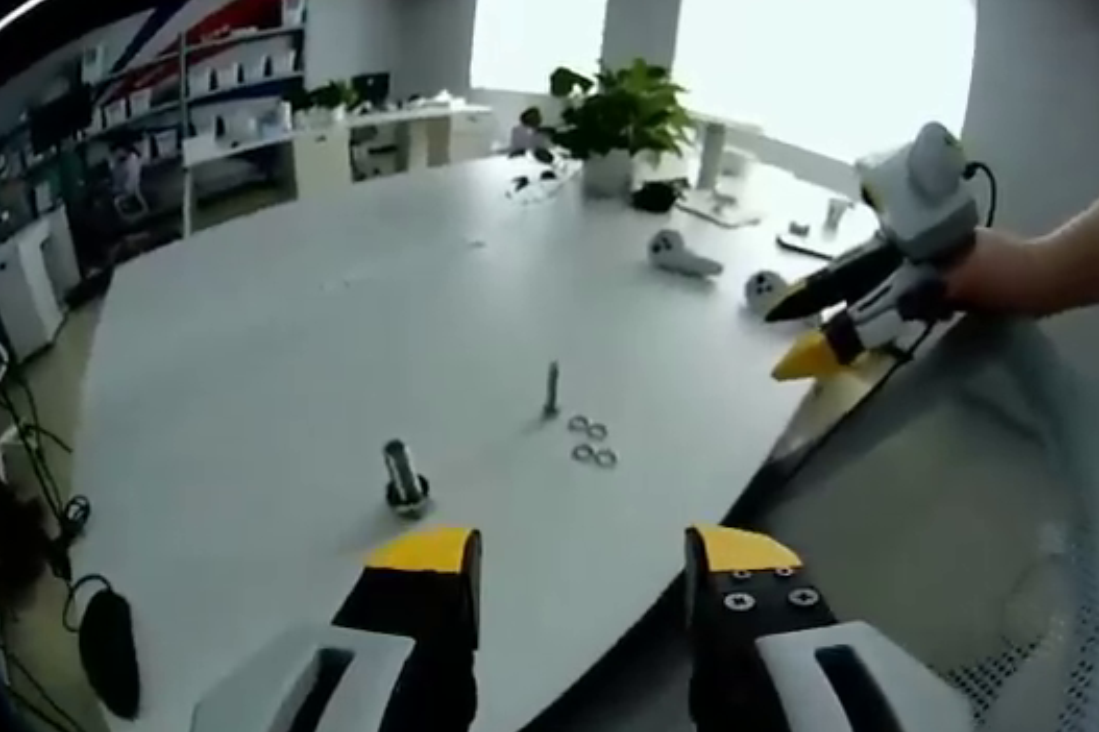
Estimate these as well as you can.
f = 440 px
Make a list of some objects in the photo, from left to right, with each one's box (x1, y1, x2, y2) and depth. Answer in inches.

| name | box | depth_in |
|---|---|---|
| green potted plant | [288, 79, 359, 127] | 102.1 |
| white cabinet | [292, 127, 352, 198] | 93.8 |
| large metal bolt | [384, 440, 430, 515] | 11.5 |
| white cabinet | [446, 111, 496, 163] | 125.4 |
| green potted plant | [546, 58, 694, 196] | 36.1 |
| white VR controller | [649, 229, 724, 277] | 27.6 |
| white VR controller | [744, 271, 786, 317] | 24.4 |

